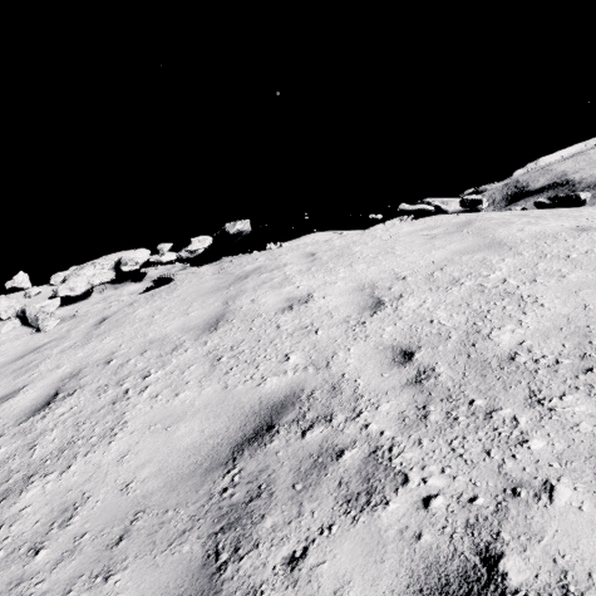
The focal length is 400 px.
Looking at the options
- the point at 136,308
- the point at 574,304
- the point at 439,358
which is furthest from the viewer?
the point at 136,308

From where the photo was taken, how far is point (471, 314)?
399cm

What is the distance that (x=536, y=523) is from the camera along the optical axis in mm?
1702

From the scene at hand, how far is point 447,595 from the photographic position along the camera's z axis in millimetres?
1517

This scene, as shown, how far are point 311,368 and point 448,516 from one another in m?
2.02

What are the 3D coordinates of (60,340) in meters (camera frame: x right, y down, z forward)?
(-4.26, 0.77, 7.12)

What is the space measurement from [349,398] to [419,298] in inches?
79.0

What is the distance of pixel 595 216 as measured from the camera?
7.15 meters

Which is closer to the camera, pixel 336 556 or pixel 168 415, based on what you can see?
pixel 336 556

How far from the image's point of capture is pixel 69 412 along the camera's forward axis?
434 centimetres

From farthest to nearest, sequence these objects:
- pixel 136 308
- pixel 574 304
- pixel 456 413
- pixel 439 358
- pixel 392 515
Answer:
pixel 136 308 → pixel 574 304 → pixel 439 358 → pixel 456 413 → pixel 392 515

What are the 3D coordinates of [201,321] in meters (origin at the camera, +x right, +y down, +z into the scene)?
(-1.38, 0.34, 5.70)

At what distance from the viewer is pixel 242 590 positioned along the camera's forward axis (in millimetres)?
1810

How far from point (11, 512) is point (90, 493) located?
68cm

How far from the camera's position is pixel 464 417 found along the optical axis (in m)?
2.58

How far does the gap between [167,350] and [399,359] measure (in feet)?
9.83

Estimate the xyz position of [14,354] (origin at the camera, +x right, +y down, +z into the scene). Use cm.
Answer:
(-523, 105, 730)

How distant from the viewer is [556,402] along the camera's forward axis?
2455 millimetres

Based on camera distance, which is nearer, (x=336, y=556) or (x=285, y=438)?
(x=336, y=556)

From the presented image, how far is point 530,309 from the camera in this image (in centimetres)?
375

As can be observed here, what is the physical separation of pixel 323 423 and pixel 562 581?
1.73 metres

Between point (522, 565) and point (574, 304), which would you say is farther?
point (574, 304)

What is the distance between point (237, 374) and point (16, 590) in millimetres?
2210
